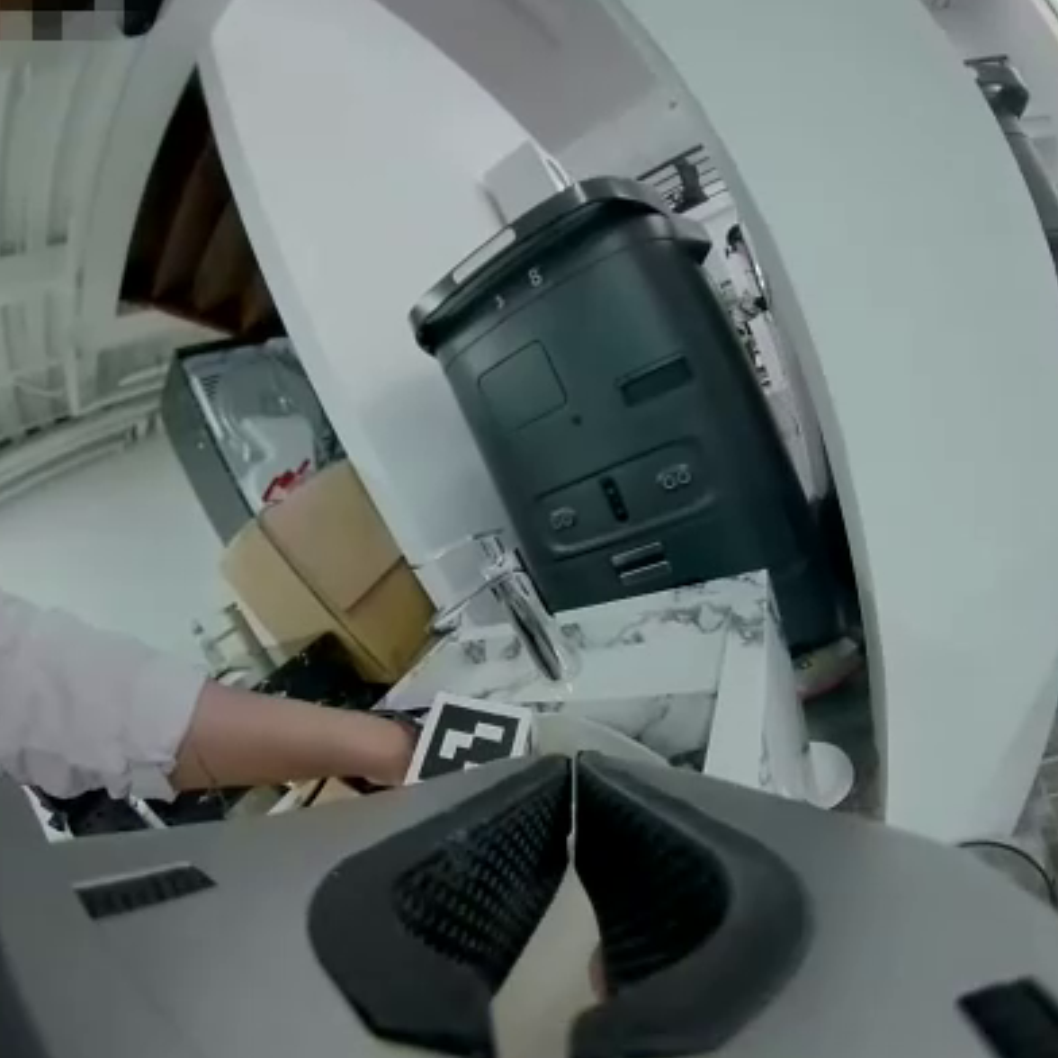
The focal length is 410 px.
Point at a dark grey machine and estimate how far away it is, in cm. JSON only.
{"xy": [603, 381], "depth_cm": 65.6}
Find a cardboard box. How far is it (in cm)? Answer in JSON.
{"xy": [314, 565], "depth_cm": 76.4}
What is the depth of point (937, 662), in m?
0.31
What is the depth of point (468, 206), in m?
1.33
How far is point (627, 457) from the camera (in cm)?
69.6
